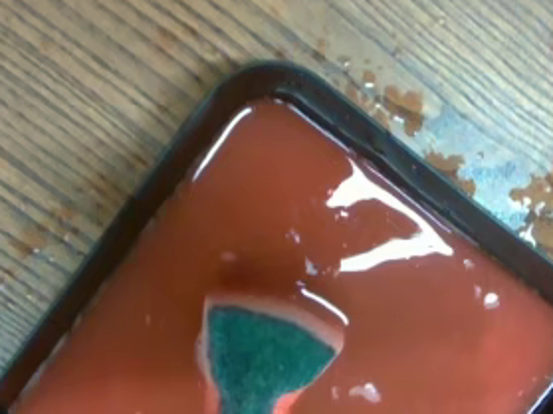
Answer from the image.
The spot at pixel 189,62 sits two hundred fifty millimetres from the camera.
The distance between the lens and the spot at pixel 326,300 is two hundred fifty-four millimetres.
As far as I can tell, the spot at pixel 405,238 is two hundred fifty-three millimetres from the camera.
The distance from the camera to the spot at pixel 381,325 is two hundred fifty-five millimetres.
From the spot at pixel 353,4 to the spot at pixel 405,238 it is ninety-four millimetres.
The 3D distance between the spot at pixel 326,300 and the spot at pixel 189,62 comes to one hundred six millimetres.
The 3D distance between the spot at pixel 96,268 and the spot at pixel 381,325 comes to one hundred twelve millimetres.
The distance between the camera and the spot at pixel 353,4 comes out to two hundred fifty-two millimetres.
